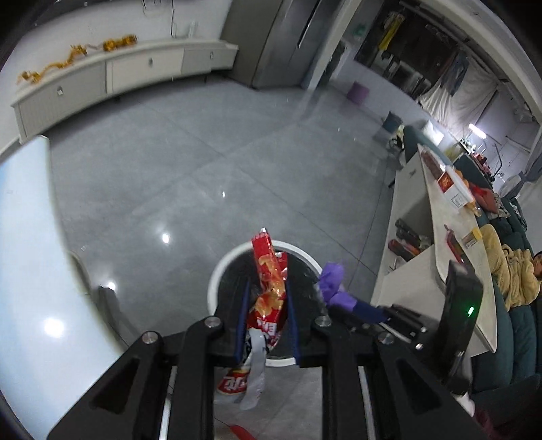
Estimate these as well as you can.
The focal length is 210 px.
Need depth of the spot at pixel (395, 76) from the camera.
233.4 cm

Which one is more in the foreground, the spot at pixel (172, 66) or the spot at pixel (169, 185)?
the spot at pixel (169, 185)

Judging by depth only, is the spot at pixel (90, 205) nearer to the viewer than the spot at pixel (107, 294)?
no

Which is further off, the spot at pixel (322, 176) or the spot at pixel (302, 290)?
the spot at pixel (322, 176)

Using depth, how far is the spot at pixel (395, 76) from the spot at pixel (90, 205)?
419.3 cm

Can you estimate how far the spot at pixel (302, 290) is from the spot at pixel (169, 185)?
77.6 cm

